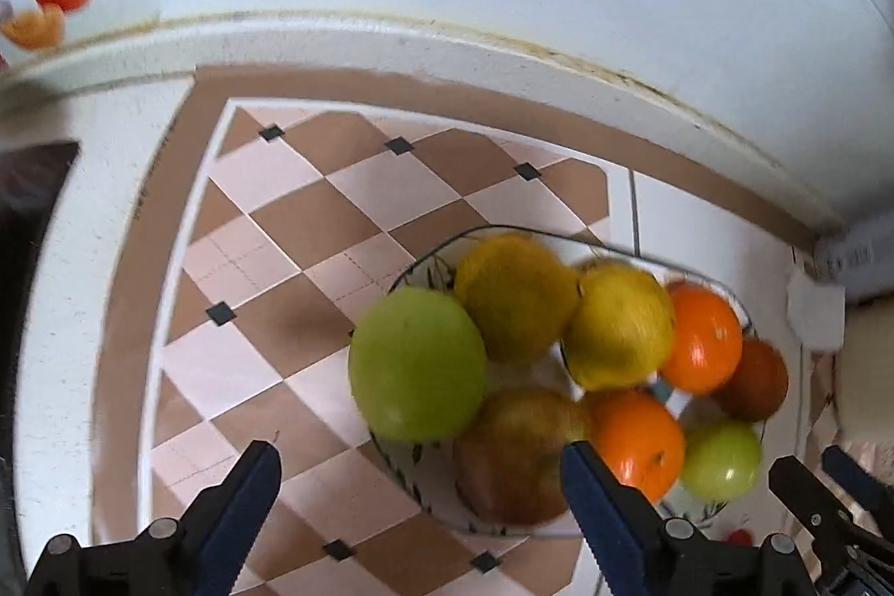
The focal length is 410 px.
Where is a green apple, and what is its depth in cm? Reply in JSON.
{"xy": [415, 358], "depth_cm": 14.1}
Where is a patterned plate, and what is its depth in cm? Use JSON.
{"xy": [423, 468], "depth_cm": 18.6}
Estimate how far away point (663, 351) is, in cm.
16.8
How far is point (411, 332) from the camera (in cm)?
14.2
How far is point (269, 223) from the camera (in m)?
0.22
